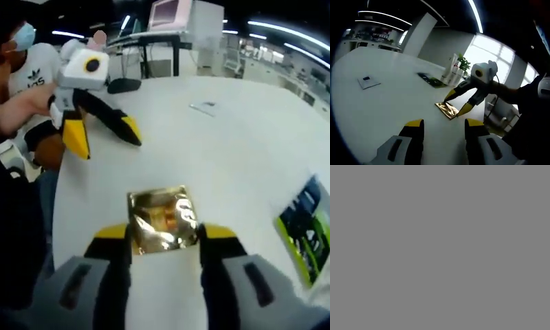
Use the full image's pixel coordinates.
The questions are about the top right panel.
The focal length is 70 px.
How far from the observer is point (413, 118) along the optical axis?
4.70 inches

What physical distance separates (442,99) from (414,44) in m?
2.81

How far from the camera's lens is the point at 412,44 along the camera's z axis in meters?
2.21

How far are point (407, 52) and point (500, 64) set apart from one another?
3.32 metres

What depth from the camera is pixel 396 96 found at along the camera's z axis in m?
0.14

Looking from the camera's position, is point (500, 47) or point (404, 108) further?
point (500, 47)

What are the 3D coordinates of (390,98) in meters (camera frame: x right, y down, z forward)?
(-0.115, 0.025, 0.127)

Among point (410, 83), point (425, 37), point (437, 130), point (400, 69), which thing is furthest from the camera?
point (425, 37)

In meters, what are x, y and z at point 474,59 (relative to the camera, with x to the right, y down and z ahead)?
(1.091, -0.925, 2.238)

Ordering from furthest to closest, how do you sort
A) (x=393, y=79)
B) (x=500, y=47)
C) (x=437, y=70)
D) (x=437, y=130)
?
1. (x=500, y=47)
2. (x=437, y=70)
3. (x=393, y=79)
4. (x=437, y=130)

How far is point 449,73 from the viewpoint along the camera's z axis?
1.356 ft

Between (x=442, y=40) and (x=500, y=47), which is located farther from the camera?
(x=442, y=40)

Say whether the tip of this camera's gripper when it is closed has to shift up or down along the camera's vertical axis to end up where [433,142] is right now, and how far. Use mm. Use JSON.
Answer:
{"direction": "down", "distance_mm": 39}

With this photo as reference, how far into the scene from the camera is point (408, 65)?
426 mm

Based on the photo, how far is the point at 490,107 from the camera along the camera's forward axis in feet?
4.65

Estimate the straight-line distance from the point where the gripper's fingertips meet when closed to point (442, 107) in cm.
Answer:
7.2

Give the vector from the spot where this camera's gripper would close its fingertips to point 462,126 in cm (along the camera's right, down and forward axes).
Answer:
(5.0, 4.9, 3.3)

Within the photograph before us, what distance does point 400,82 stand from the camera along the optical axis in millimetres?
206

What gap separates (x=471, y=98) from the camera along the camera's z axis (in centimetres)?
20.3

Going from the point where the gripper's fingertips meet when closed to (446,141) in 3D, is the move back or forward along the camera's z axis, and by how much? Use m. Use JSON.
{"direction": "back", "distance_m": 0.023}

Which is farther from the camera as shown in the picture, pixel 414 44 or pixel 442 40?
pixel 442 40

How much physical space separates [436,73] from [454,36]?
9.174ft

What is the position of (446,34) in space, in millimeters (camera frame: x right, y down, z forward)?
(147, -2362, 2632)

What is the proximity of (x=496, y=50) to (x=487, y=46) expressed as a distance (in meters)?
0.40

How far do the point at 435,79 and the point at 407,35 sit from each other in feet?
9.39

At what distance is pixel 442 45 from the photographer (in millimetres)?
2730

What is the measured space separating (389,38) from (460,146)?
5903 millimetres
